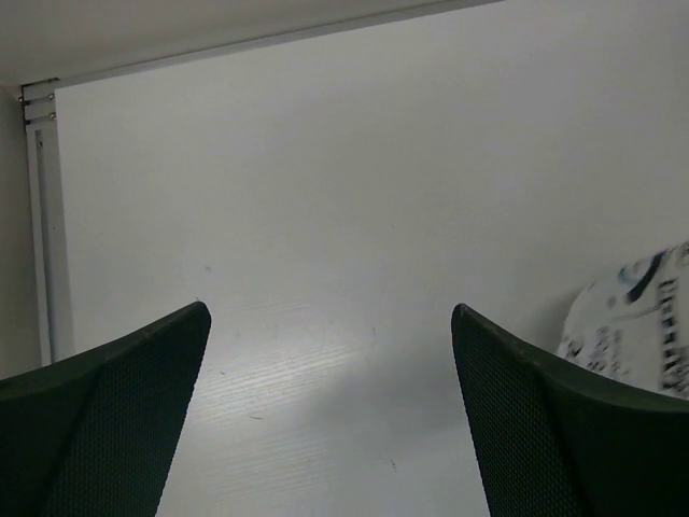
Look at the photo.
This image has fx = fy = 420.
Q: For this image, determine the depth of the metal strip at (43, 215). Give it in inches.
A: 19.1 in
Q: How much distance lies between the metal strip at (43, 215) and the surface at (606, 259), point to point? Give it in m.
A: 0.648 m
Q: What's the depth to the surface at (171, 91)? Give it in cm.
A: 52.5 cm
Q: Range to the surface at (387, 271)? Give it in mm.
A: 470 mm
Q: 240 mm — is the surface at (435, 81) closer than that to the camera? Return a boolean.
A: False
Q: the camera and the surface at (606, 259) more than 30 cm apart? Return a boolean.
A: True
